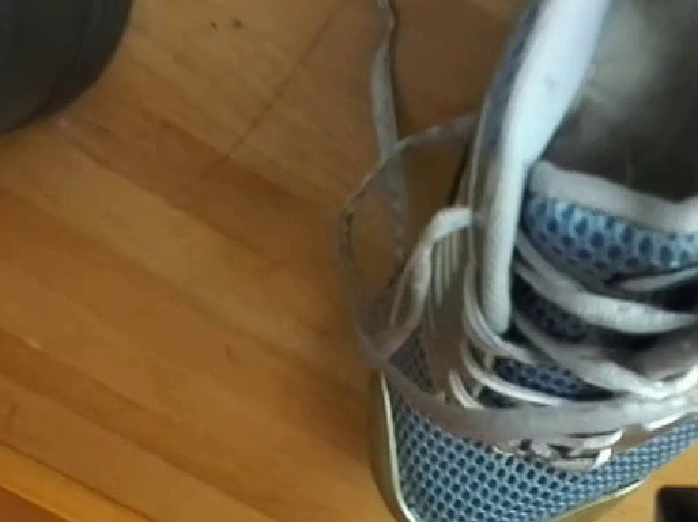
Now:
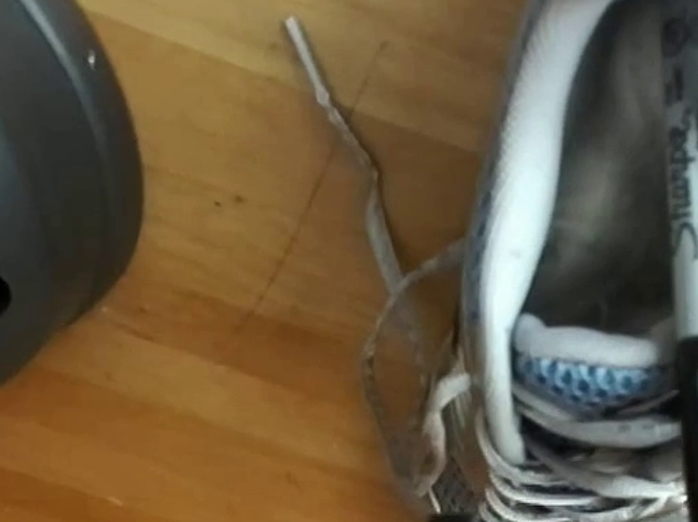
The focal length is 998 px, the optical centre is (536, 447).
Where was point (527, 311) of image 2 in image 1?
[548, 155]
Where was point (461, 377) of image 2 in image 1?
[463, 211]
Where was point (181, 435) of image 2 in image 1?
[120, 282]
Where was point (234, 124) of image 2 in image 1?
out of view
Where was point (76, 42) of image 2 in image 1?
out of view
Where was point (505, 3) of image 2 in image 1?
out of view
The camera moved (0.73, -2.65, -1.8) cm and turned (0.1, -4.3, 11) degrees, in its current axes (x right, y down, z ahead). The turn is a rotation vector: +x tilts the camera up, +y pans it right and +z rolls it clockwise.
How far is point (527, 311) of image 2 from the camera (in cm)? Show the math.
Same point in image 1: (548, 155)
Lens distortion: small
Corrected for the turn = (548, 155) rotated by (-0.1, 4.3, -11) degrees = (567, 152)
Parallax in y = 152 - 311 = -159 px
Pixels from centre = 152 - 447 = -295 px
Depth = (focal length · move down - pixels from centre · move ahead) / parallax = (998 · (-2.65) - (-295) · (-1.8)) / (-159) = (-2644.7 - 531) / (-159) = -3175.7 / (-159) = 20.0 cm
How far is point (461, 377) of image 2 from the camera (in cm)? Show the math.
Same point in image 1: (463, 211)
Lens distortion: small
Corrected for the turn = (463, 211) rotated by (-0.1, 4.3, -11) degrees = (494, 225)
Parallax in y = 225 - 377 = -152 px
Pixels from centre = 225 - 447 = -222 px
Depth = (focal length · move down - pixels from centre · move ahead) / parallax = (998 · (-2.65) - (-222) · (-1.8)) / (-152) = (-2644.7 - 399.6) / (-152) = -3044.3 / (-152) = 20.0 cm
